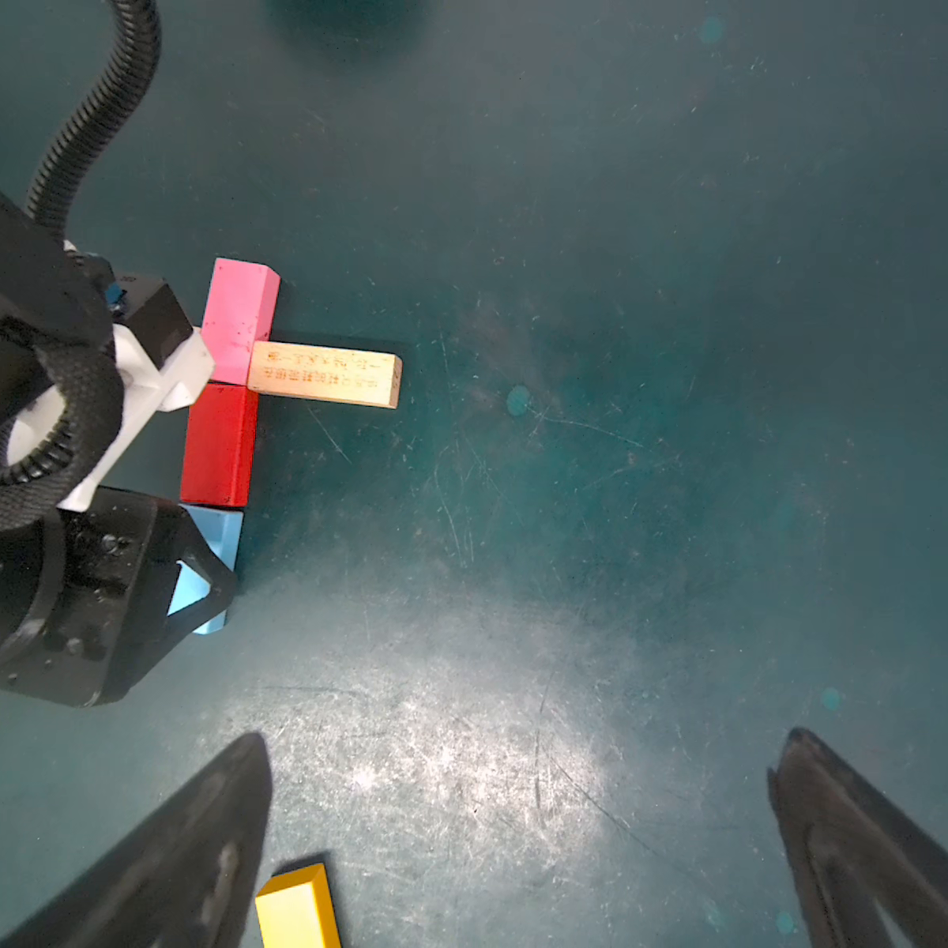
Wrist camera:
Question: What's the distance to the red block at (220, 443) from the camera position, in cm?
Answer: 28.1cm

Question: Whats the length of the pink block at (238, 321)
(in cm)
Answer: 6.2cm

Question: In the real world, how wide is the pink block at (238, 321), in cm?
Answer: 3.4cm

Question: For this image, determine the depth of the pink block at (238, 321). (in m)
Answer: 0.282m

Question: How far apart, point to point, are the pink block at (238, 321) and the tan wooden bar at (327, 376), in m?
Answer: 0.056m

